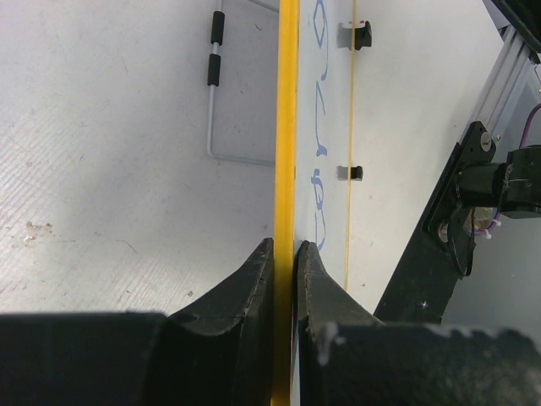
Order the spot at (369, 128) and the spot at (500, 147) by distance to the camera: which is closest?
spot at (369, 128)
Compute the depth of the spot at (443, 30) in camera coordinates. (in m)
0.487
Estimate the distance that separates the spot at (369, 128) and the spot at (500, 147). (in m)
0.301
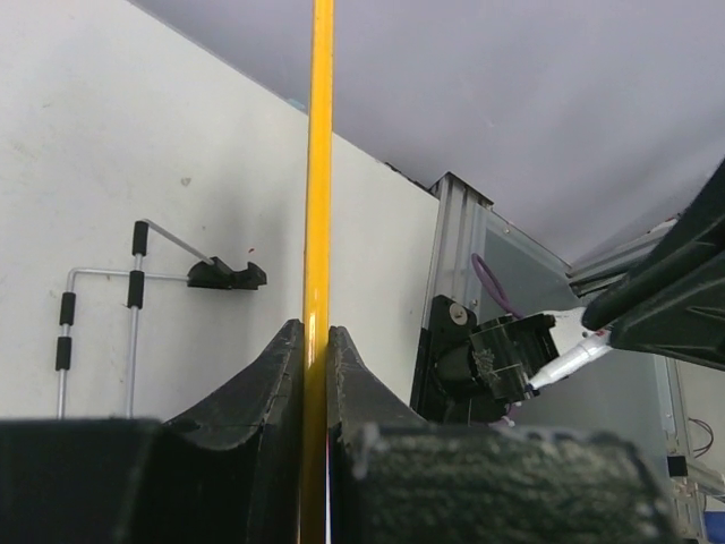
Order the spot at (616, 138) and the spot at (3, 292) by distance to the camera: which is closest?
spot at (3, 292)
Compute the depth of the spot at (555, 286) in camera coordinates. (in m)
0.799
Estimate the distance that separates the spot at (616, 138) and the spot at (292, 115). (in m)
0.417
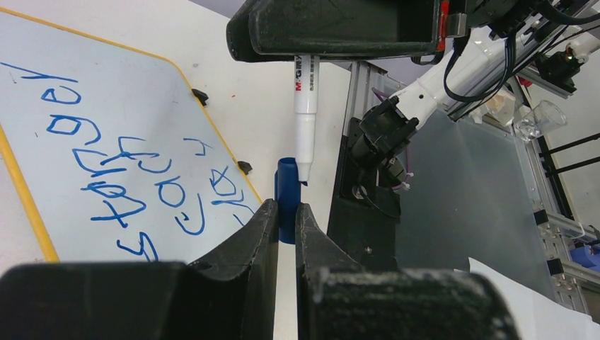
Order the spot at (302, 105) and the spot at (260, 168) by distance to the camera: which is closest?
spot at (302, 105)
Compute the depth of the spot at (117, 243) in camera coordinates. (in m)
0.267
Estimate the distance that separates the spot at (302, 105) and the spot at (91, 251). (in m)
0.231
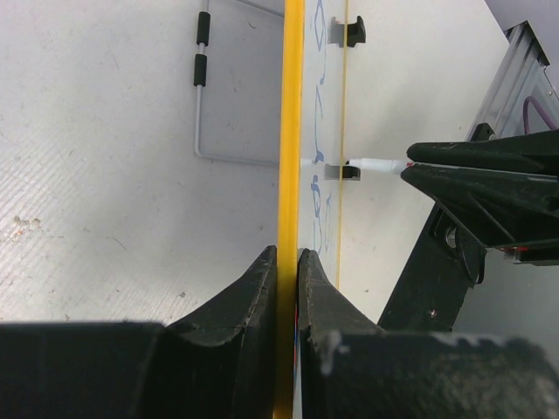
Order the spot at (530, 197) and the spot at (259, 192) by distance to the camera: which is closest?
spot at (530, 197)
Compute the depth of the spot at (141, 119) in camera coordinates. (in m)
0.314
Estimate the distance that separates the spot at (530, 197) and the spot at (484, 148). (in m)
0.037
